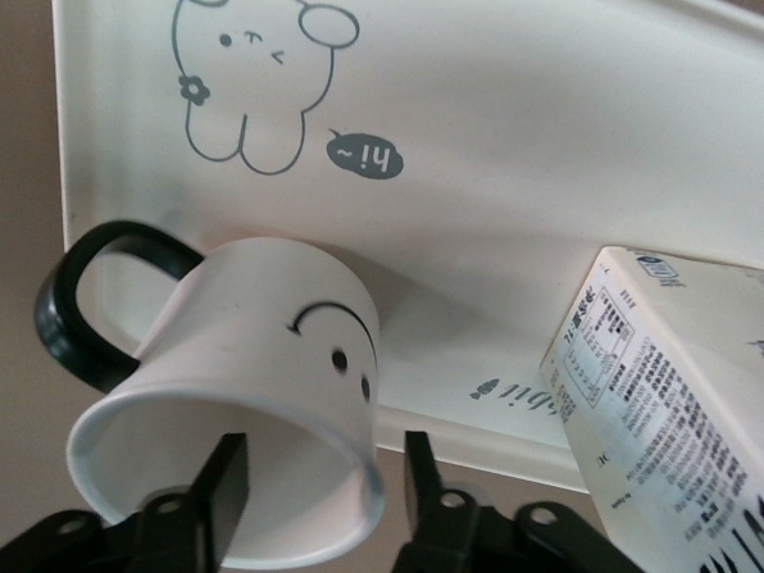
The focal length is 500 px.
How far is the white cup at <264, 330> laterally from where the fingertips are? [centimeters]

Probably 1.8 centimeters left.

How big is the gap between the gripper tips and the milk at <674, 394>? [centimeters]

Roughly 10.8 centimeters.

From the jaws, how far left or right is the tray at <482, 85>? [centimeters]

Estimate: 5.2 centimeters right.

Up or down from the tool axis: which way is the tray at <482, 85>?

Go up.

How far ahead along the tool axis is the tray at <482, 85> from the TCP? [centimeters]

Looks like 1.1 centimeters.

